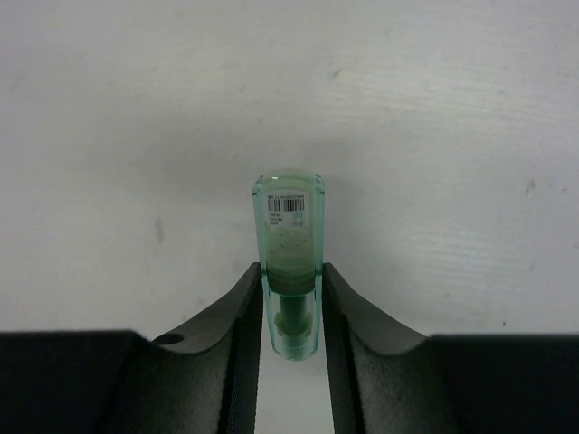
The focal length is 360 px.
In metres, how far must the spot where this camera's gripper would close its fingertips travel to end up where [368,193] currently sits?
0.046

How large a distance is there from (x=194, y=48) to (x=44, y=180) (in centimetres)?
9.9

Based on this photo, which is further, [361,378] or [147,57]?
[147,57]

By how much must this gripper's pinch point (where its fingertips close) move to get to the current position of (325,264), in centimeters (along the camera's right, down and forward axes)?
(1.4, 0.0, 0.7)

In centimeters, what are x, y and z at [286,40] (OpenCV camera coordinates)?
(-0.4, -7.6, 14.7)

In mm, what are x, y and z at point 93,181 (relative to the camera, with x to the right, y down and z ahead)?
(-98, -20, 171)

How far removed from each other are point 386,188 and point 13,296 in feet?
0.673

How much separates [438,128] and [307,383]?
14.0 centimetres

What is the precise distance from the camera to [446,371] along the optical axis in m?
0.035

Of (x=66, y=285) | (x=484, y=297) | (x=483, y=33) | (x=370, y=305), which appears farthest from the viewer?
(x=66, y=285)

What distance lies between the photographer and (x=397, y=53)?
0.144 metres

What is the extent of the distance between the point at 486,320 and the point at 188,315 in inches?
5.77

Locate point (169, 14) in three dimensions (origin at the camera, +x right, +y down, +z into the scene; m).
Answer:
(-0.054, -0.088, 0.149)

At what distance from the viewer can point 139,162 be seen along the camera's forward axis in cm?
16.6

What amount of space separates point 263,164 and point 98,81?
8.4 centimetres

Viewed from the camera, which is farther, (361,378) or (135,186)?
(135,186)

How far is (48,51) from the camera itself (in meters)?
0.158

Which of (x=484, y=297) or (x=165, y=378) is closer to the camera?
(x=165, y=378)

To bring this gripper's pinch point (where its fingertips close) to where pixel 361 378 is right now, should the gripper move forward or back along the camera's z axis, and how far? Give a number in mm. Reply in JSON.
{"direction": "back", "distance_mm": 89}

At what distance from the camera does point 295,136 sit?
156 millimetres

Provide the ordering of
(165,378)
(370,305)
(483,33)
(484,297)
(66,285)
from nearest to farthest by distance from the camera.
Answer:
(165,378)
(370,305)
(483,33)
(484,297)
(66,285)

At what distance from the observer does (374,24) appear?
0.142m

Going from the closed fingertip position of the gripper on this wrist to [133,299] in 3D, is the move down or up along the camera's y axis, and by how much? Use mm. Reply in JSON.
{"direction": "down", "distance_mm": 22}

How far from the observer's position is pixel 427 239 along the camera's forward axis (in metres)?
0.161

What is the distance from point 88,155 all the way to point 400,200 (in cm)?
14.7

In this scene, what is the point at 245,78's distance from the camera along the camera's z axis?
0.152 m

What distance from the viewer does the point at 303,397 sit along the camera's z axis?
18.8 centimetres
